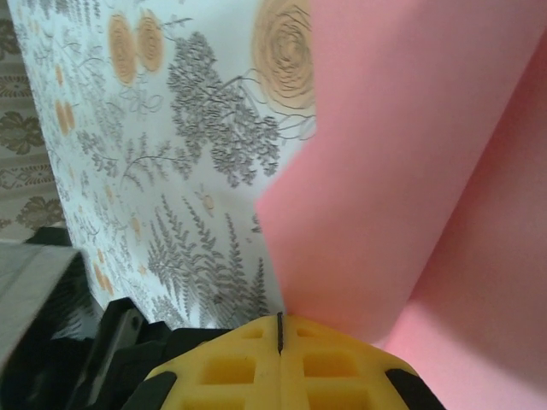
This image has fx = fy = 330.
The camera is separated from the spot at pixel 395,58 by 3.1 inches.
The depth of the spot at pixel 92,168 is 12.8 inches.
A string stretched from the spot at pixel 191,249 to the pink sheet seen at 411,170 would measure 6.0 inches.
